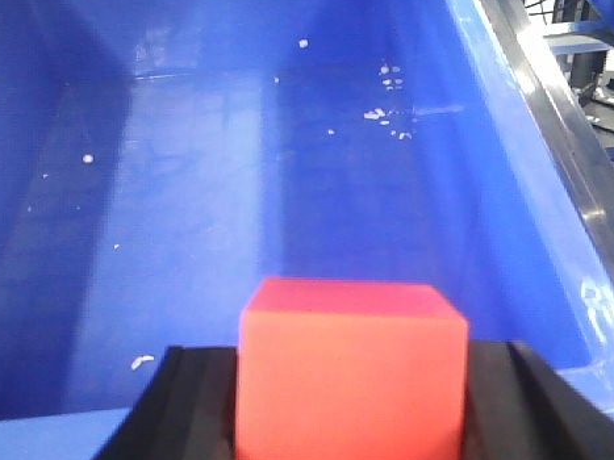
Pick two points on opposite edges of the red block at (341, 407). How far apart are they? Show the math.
True span ≈ 3.3 cm
Endpoints: (237, 403), (461, 412)
Span in pixels = √((461 − 237)² + (412 − 403)²) = 224 px
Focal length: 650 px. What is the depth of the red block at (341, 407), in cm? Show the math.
Distance from the camera = focal length × true span ÷ span in pixels = 650 × 3.3 ÷ 224 = 9.6 cm
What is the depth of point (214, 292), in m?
0.442
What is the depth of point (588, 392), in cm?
20.3
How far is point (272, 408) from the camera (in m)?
0.096
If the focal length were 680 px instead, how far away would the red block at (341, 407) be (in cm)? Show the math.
Distance from the camera = focal length × true span ÷ span in pixels = 680 × 3.3 ÷ 224 = 10.0 cm
